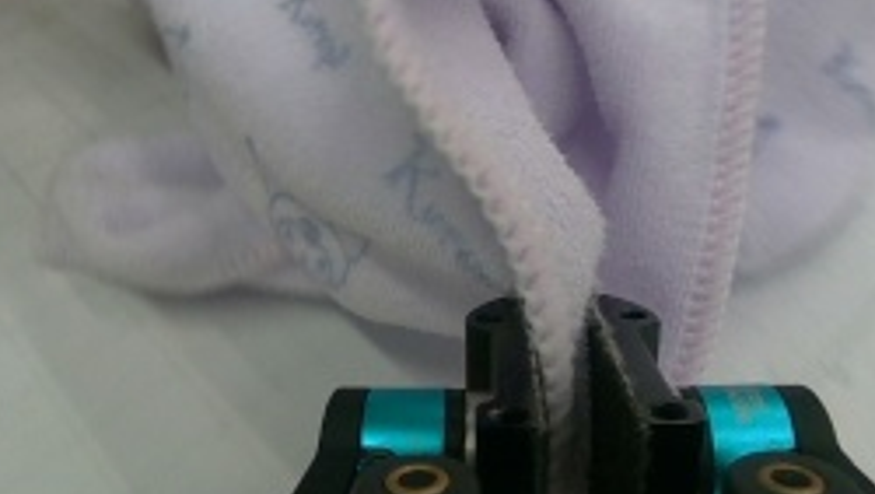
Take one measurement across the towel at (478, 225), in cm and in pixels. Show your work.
Actual size ≈ 19.4 cm
Endpoints: (47, 225), (831, 225)
Size in the image = 831 - 47 = 784 px
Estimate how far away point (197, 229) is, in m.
0.178
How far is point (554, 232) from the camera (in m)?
0.098
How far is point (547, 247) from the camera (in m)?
0.097
